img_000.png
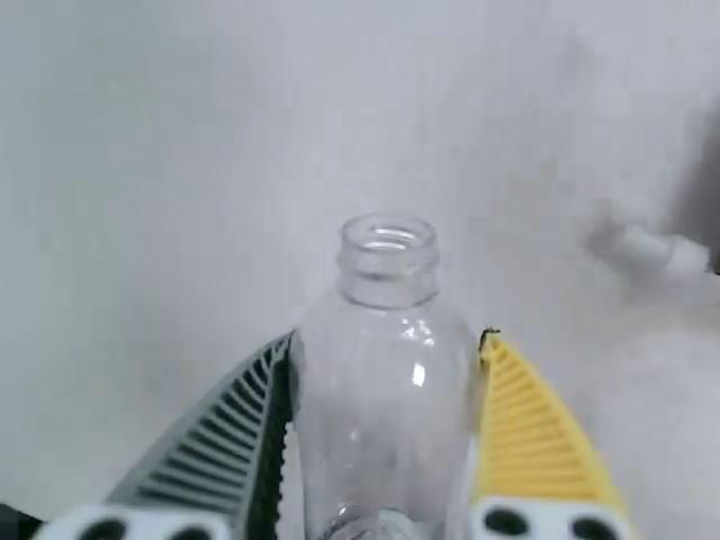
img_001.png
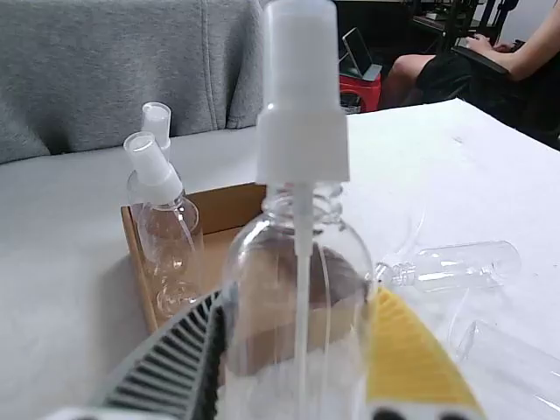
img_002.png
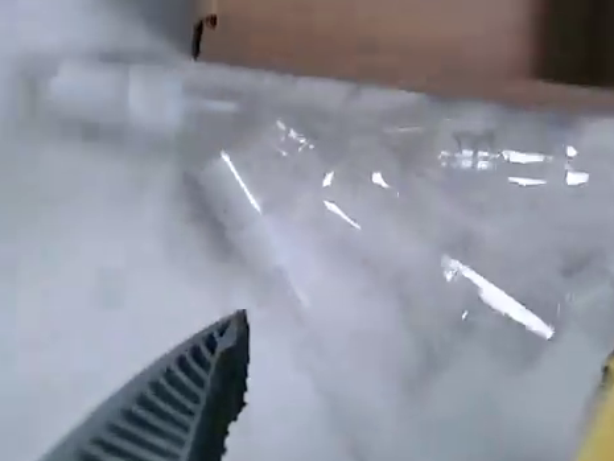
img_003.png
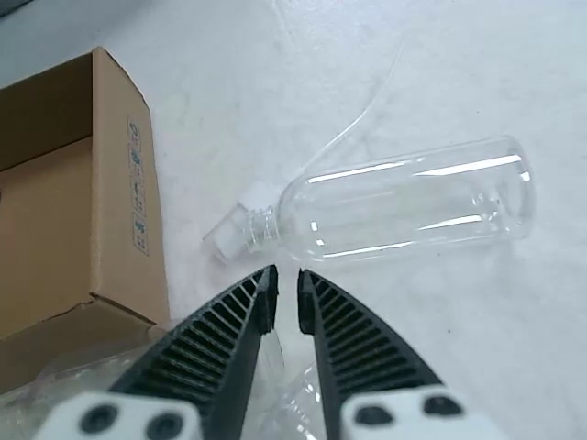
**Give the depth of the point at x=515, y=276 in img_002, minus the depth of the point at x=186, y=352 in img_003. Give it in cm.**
14.8 cm

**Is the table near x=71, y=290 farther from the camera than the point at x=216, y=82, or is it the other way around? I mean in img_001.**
the point at x=216, y=82

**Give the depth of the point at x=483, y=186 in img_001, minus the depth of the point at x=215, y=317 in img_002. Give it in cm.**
28.6 cm

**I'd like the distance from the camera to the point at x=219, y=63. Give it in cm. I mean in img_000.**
about 26.5 cm

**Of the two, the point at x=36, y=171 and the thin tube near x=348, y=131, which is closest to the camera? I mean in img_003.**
the thin tube near x=348, y=131

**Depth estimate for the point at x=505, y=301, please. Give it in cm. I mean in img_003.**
about 17.2 cm

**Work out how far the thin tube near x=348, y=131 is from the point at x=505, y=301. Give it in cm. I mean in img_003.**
about 11.6 cm

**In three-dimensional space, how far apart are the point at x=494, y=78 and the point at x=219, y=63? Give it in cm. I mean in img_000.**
about 14.1 cm

